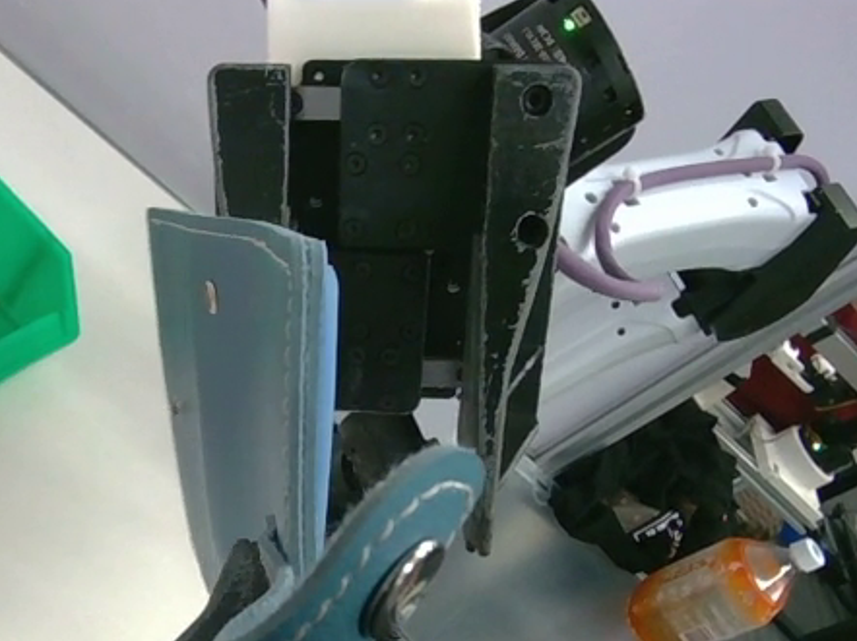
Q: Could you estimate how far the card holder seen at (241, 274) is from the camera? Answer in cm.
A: 14.1 cm.
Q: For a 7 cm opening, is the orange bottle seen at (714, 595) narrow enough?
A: No.
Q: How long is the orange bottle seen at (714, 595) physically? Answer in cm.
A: 20.6 cm.
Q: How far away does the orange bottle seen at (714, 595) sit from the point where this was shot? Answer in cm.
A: 87.0 cm.
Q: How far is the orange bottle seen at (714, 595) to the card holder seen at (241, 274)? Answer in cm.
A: 87.0 cm.
